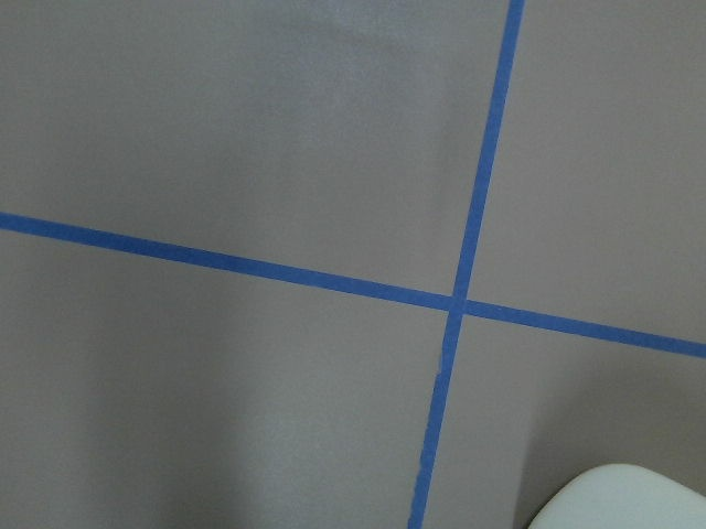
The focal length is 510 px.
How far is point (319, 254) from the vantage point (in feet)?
1.070

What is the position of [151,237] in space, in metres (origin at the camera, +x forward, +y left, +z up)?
(0.314, 0.125, 0.016)

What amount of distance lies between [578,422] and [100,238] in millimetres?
334

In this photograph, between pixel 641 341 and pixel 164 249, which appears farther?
pixel 641 341

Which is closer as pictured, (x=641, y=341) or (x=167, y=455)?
(x=167, y=455)

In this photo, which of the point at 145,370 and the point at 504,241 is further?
the point at 504,241

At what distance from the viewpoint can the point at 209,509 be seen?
12.65 inches

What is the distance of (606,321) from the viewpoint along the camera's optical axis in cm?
34.9

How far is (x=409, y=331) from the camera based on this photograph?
33.4 centimetres

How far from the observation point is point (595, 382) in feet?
1.147

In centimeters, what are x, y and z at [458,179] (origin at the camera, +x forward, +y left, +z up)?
(33.5, -6.8, 5.5)

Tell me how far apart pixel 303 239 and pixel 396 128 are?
9.4cm

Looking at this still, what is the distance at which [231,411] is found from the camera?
12.66 inches

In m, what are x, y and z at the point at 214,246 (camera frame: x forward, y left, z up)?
(0.319, 0.087, 0.010)

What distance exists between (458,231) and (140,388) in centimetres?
22.4

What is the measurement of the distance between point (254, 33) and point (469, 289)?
0.213m

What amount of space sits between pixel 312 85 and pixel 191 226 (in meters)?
0.117

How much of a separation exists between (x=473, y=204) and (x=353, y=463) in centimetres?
18.7

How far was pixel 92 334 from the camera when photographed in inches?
12.27

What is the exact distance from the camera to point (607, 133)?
0.346m

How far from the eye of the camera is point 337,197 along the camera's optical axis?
1.071ft
